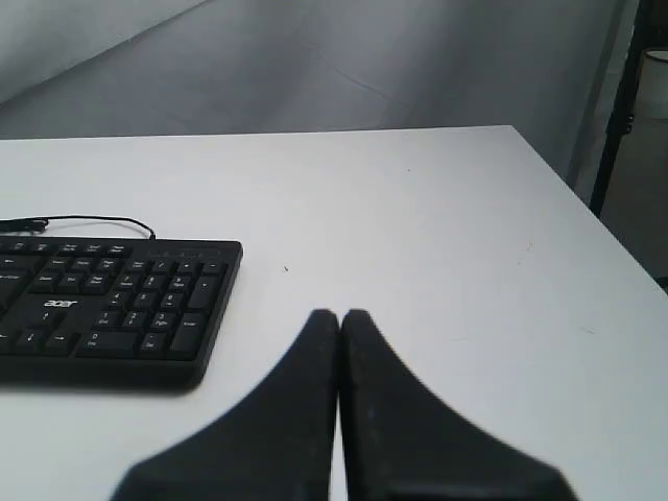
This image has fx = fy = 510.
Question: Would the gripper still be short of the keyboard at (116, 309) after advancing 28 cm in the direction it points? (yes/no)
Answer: no

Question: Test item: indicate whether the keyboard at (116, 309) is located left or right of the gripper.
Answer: left

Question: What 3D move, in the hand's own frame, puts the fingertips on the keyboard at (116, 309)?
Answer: left 14.8 cm, down 10.3 cm, forward 21.6 cm

